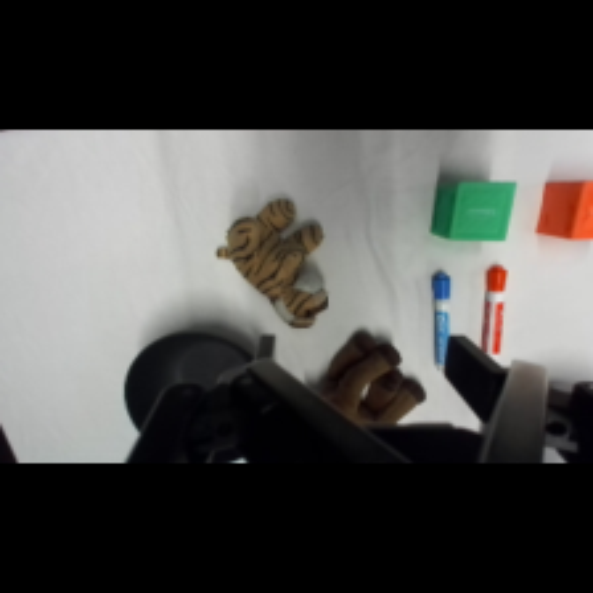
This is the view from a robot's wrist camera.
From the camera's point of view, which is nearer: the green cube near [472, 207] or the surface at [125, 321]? green cube near [472, 207]
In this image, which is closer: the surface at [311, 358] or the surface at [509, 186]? surface at [509, 186]
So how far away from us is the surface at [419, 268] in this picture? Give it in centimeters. 38.7
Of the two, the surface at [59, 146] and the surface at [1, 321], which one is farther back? surface at [1, 321]
